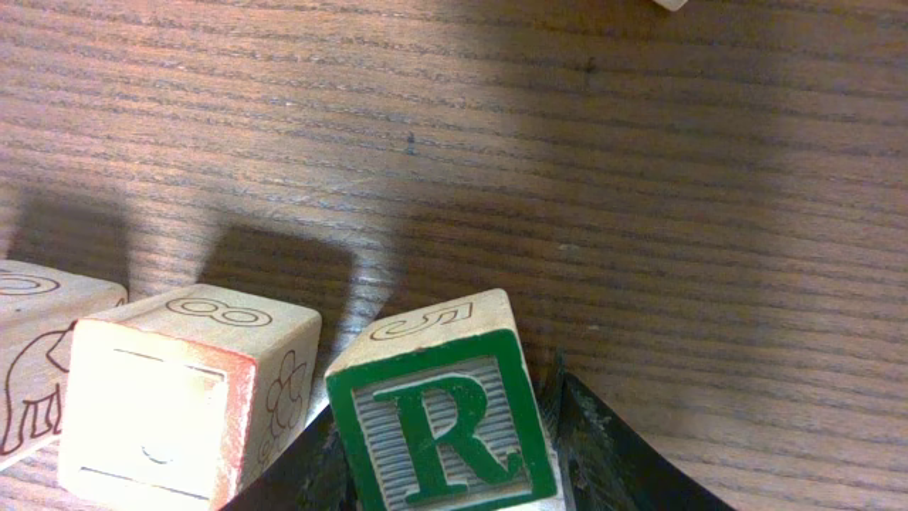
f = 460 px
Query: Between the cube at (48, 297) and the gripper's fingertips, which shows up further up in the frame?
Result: In the frame, the cube at (48, 297) appears further up.
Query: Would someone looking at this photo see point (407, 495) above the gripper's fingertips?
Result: No.
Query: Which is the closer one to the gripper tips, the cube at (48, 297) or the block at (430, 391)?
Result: Comparing the cube at (48, 297) with the block at (430, 391), the fingertips are nearer to the block.
